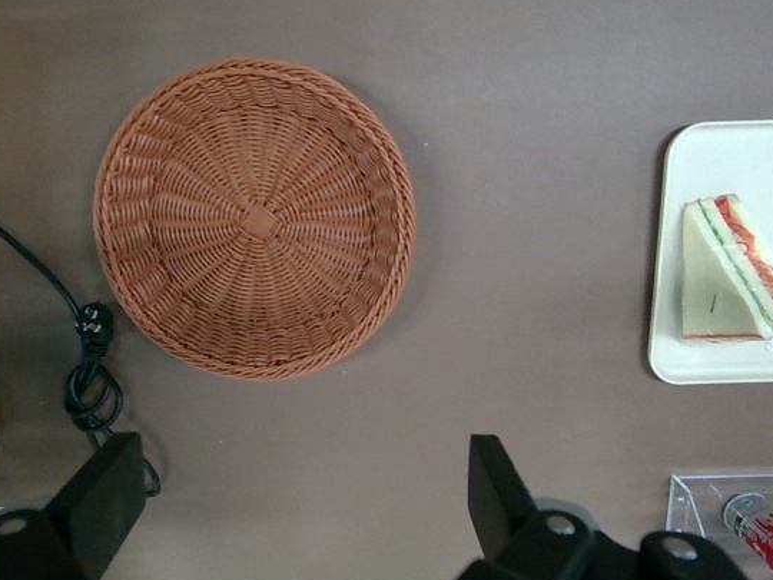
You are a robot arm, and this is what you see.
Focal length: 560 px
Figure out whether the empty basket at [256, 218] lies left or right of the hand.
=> left
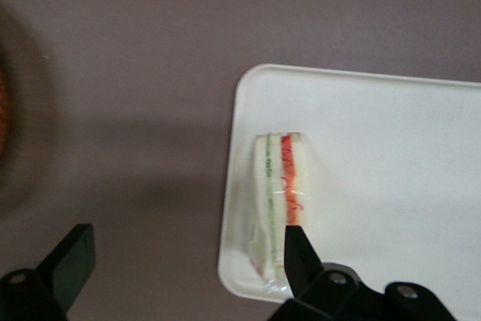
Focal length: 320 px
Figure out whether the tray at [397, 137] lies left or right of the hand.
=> right
